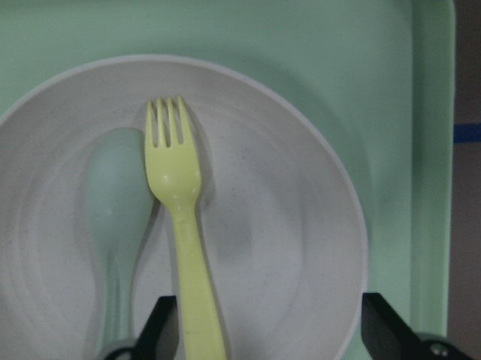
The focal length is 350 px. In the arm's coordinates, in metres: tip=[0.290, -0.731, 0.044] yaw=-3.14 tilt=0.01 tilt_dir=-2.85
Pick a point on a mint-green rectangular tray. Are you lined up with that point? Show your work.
Mint-green rectangular tray: pixel (371, 61)
Where the gripper would land: (263, 277)
Gap right in the image ~ 0.058 m
Gap up in the image ~ 0.115 m
Image right, in the arm's axes = (cos(yaw), sin(yaw)) = (cos(-3.14), sin(-3.14)) = (-1.000, -0.002)
Image up, in the arm's axes = (-sin(yaw), cos(yaw)) = (0.002, -1.000)
Move = gap right * image right + gap up * image up = 0.058 * (-1.000, -0.002) + 0.115 * (0.002, -1.000) = (-0.058, -0.115) m
New position = tip + move = (0.290, -0.731) + (-0.058, -0.115) = (0.232, -0.846) m
Distance to move = sqrt((-0.058)**2 + (-0.115)**2) = 0.129 m
Lined up (within 0.02 m)? 0.129 >= 0.02, so no
